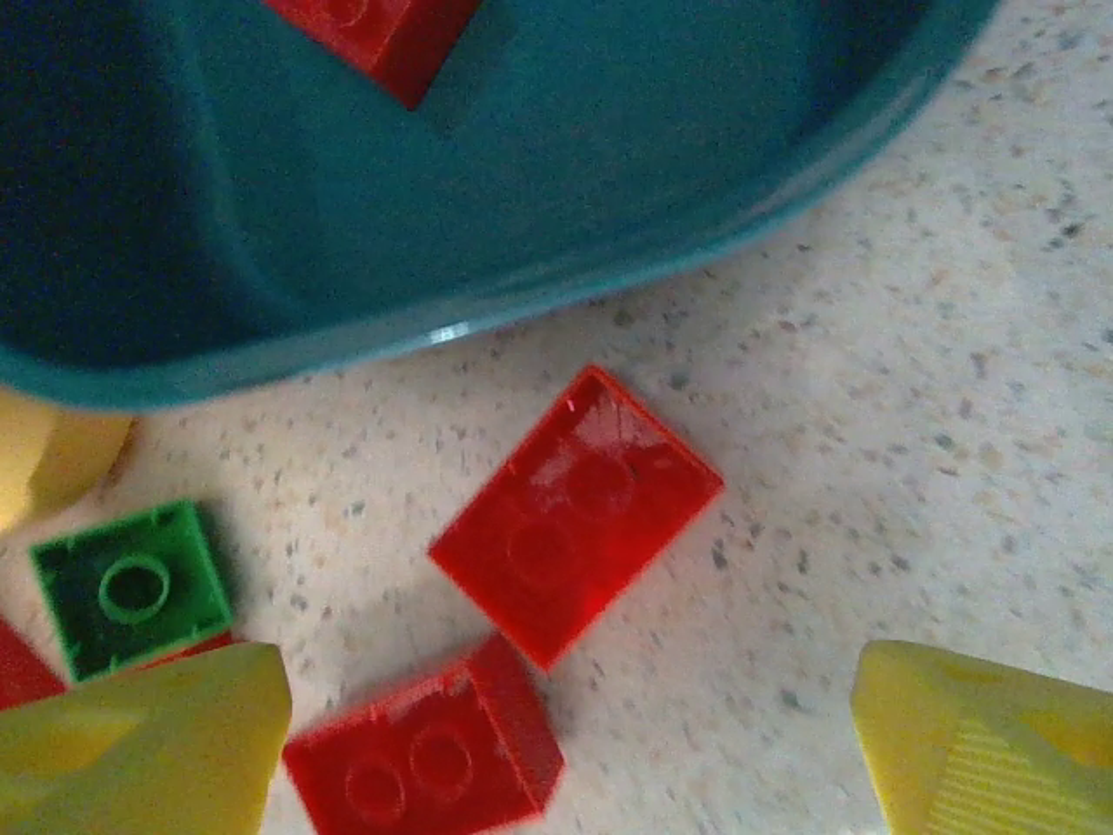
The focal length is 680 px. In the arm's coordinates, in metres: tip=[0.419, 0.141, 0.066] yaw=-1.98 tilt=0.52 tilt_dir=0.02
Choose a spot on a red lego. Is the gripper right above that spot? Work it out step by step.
Red lego: pixel (600, 486)
Where the gripper would land: (605, 621)
Gap right in the image ≈ 0.000 m
Gap up in the image ≈ 0.024 m
Image right, in the arm's axes = (cos(yaw), sin(yaw)) = (cos(-1.98), sin(-1.98)) = (-0.398, -0.917)
Image up, in the arm's axes = (-sin(yaw), cos(yaw)) = (0.917, -0.398)
Move = gap right · image right + gap up · image up = 0.000 · (-0.398, -0.917) + 0.024 · (0.917, -0.398) = (0.022, -0.010) m
New position = tip + move = (0.419, 0.141) + (0.022, -0.010) = (0.441, 0.131) m
Distance to move = √(0.022² + (-0.010)²) = 0.024 m
Lined up (within 0.02 m)? 0.024 ≥ 0.02, so no
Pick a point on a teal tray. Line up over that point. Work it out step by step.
Teal tray: pixel (230, 218)
Where the gripper would land: (605, 621)
Gap right in the image ≈ -0.090 m
Gap up in the image ≈ 0.083 m
Image right, in the arm's axes = (cos(yaw), sin(yaw)) = (cos(-1.98), sin(-1.98)) = (-0.398, -0.917)
Image up, in the arm's axes = (-sin(yaw), cos(yaw)) = (0.917, -0.398)
Move = gap right · image right + gap up · image up = -0.090 · (-0.398, -0.917) + 0.083 · (0.917, -0.398) = (0.112, 0.049) m
New position = tip + move = (0.419, 0.141) + (0.112, 0.049) = (0.531, 0.190) m
Distance to move = √(0.112² + 0.049²) = 0.122 m
Already lined up (within 0.02 m)? 0.122 ≥ 0.02, so no
